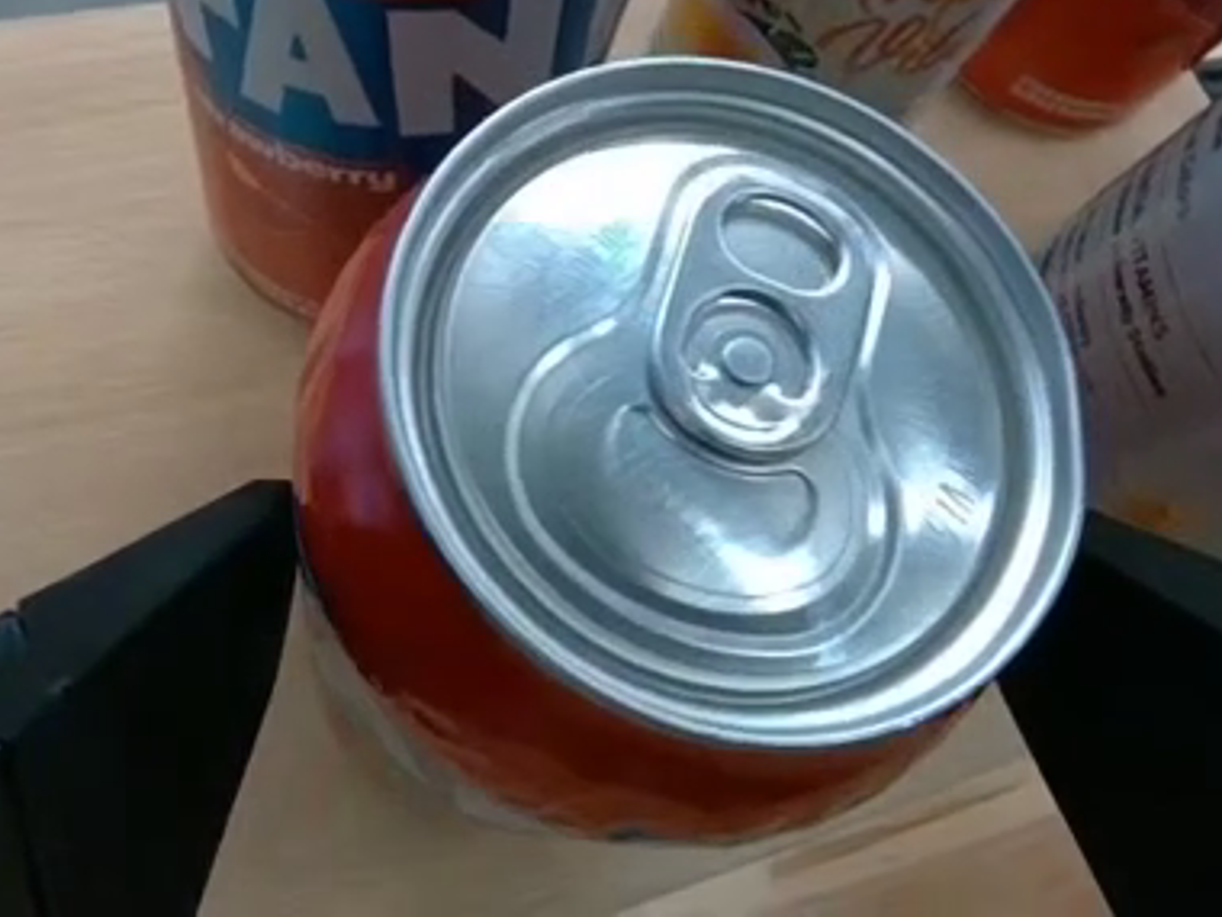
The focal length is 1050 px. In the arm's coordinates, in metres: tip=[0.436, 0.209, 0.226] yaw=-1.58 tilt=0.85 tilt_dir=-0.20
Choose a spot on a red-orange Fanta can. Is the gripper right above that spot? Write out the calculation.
Red-orange Fanta can: pixel (683, 455)
Going straight down, the gripper lands at: (640, 528)
Offset right in the image ≈ -0.008 m (measured in the arm's xy plane; from this camera angle, the point appears right of the landing spot)
Offset up in the image ≈ -0.007 m (measured in the arm's xy plane; from this camera angle, the point appears above the landing spot)
Image right, in the arm's axes = (cos(yaw), sin(yaw)) = (cos(-1.58), sin(-1.58)) = (-0.009, -1.000)
Image up, in the arm's axes = (-sin(yaw), cos(yaw)) = (1.000, -0.009)
Move = offset right × image right + offset up × image up = -0.008 × (-0.009, -1.000) + (-0.007) × (1.000, -0.009) = (-0.007, 0.008) m
Goal = tip + move = (0.436, 0.209) + (-0.007, 0.008) = (0.429, 0.217) m
Distance to move = √((-0.007)² + 0.008²) = 0.011 m
Lined up (within 0.02 m)? 0.011 < 0.02, so yes
